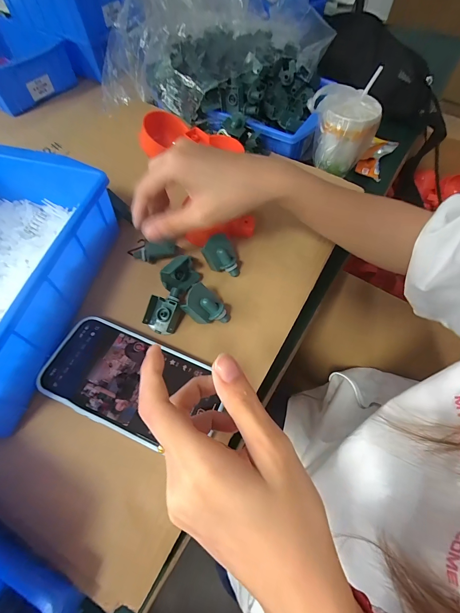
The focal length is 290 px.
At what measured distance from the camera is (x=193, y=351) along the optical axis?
0.271m

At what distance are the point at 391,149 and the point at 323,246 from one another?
295 mm

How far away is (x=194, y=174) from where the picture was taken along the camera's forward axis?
225 millimetres

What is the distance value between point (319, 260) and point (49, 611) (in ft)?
1.103

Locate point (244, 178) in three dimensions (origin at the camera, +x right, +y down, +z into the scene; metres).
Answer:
(0.012, -0.103, 0.235)

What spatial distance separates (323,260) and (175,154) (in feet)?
0.613

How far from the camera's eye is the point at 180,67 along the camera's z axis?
0.376 m

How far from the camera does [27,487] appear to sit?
0.712ft

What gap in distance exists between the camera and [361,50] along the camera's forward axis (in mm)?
506

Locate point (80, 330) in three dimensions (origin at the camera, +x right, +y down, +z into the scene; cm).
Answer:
(-13.4, 2.1, 26.4)

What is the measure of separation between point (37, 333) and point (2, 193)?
198 millimetres

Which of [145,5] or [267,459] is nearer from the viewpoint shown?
[267,459]

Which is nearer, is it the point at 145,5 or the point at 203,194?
the point at 203,194

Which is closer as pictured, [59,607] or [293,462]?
[293,462]

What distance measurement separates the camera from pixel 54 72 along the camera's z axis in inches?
22.60

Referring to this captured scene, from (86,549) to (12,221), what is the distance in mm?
309

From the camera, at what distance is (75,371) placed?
0.245 metres

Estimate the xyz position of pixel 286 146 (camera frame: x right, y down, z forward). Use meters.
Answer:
(0.077, -0.216, 0.396)

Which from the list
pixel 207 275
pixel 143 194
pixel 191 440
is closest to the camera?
pixel 191 440

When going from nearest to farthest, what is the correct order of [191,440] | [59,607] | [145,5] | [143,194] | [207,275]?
[191,440] < [59,607] < [143,194] < [207,275] < [145,5]

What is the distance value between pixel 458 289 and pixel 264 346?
19.2cm

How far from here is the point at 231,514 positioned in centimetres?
13.0

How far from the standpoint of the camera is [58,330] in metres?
0.256
